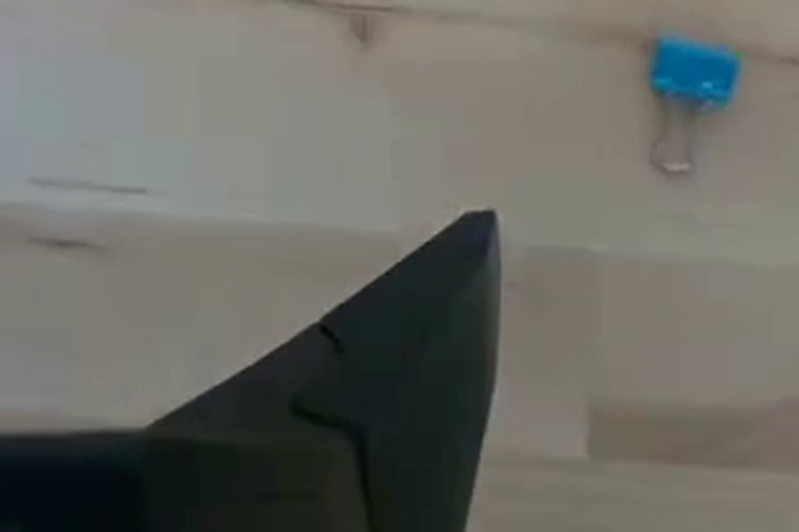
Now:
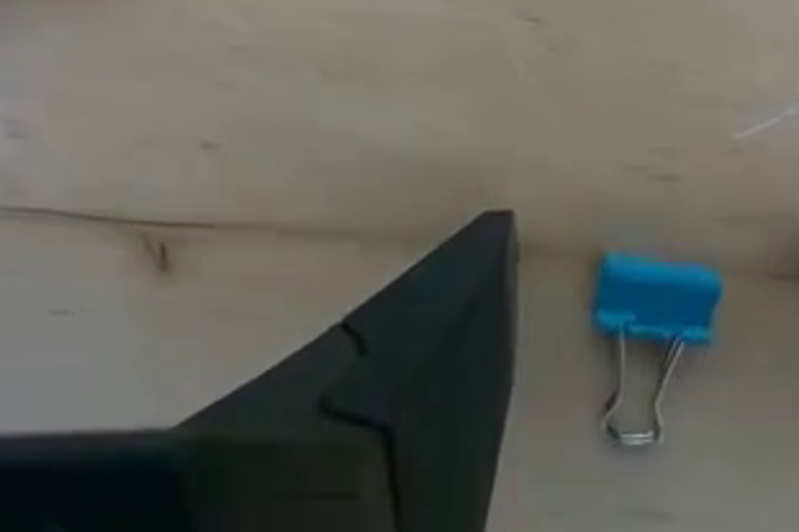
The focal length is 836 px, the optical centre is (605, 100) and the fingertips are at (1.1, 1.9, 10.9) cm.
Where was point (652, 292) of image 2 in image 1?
[691, 64]
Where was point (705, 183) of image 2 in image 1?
out of view
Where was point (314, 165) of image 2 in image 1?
out of view
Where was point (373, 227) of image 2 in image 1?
[507, 16]
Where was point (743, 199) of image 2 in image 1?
[762, 5]
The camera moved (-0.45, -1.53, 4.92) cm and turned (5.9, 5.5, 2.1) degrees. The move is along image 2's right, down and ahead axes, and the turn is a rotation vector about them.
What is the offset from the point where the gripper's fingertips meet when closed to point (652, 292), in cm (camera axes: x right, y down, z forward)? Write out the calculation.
Same point in image 1: (691, 64)
Lens distortion: small
Without the rotation = (691, 64) rotated by (-5.9, -5.5, -2.1) degrees = (611, 149)
Parallax in y = 149 − 292 = -143 px
Pixels from centre = 149 − 100 = 49 px
Depth = (focal length × move down − pixels from centre × move ahead) ÷ parallax = (836 × (-1.53) − 49 × 4.92) ÷ (-143) = (-1279.08 − 241.08) ÷ (-143) = -1520.16 ÷ (-143) = 10.6 cm
Right of the camera = (x − centre x) × depth ÷ focal length = (652 − 605) × 10.6 ÷ 836 = 0.6 cm
Down from the camera = (y − centre y) × depth ÷ focal length = (292 − 100) × 10.6 ÷ 836 = 2.4 cm
Offset = (right, down, depth) − fingertips = (0.6, 2.4, 10.6) − (1.1, 1.9, 10.9) = (-0.5, 0.5, -0.3) cm
Would closing now pinch that exact spot? yes
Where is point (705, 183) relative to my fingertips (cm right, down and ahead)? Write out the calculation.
Same point in image 1: out of view, so can't triangulate
Estimated depth ≈ 11.0 cm
Right of the camera = (x − centre x) × depth ÷ focal length = (705 − 605) × 11.0 ÷ 836 = 1.3 cm
Down from the camera = (y − centre y) × depth ÷ focal length = (183 − 100) × 11.0 ÷ 836 = 1.1 cm
Offset = (right, down, depth) − fingertips = (1.3, 1.1, 11.0) − (1.1, 1.9, 10.9) = (0.2, -0.8, 0.1) cm
Would closing now pinch that exact spot? yes
